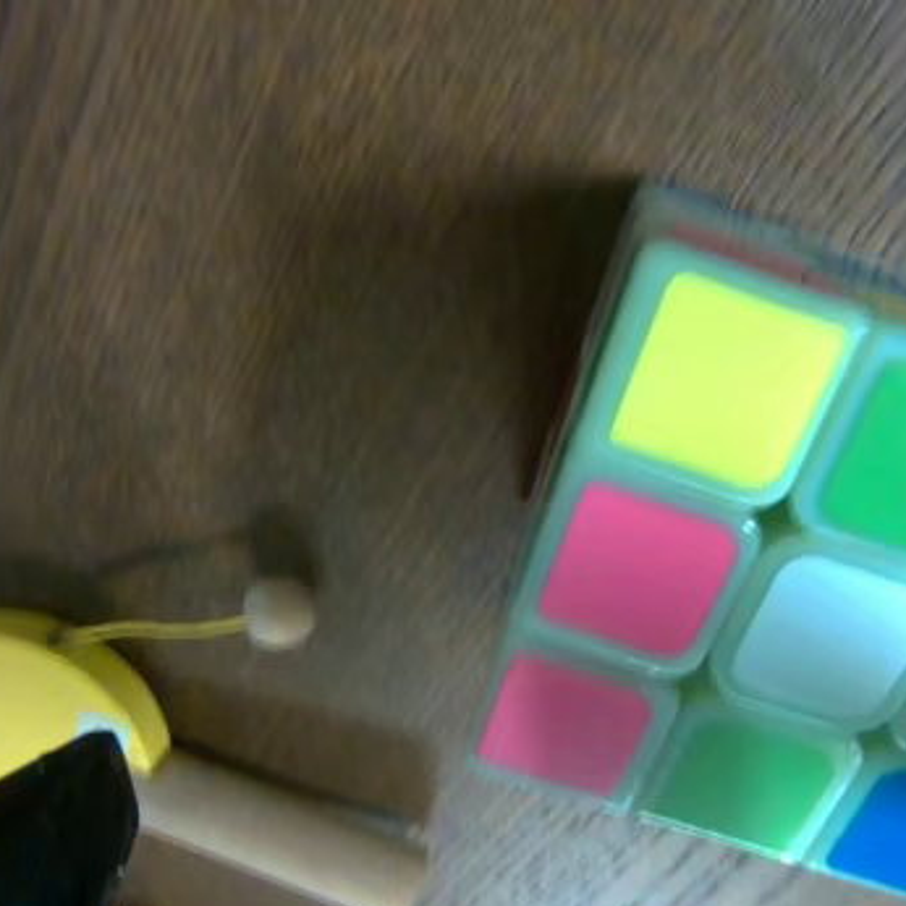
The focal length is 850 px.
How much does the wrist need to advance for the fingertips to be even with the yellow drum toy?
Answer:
About 0.049 m along the axis.
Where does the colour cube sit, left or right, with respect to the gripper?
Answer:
The colour cube? right.
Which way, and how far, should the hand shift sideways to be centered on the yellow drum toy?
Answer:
Should be 0.097 m left.
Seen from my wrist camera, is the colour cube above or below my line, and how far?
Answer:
Around 0.028 m up, I think.
